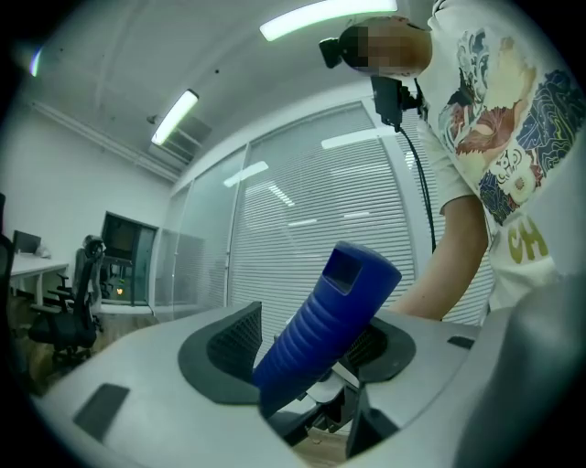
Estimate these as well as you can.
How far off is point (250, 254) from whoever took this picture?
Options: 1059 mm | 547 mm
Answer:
1059 mm
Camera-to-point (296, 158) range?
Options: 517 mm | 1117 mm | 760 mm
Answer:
1117 mm
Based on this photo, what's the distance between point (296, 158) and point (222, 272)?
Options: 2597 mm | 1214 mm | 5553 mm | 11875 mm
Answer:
1214 mm
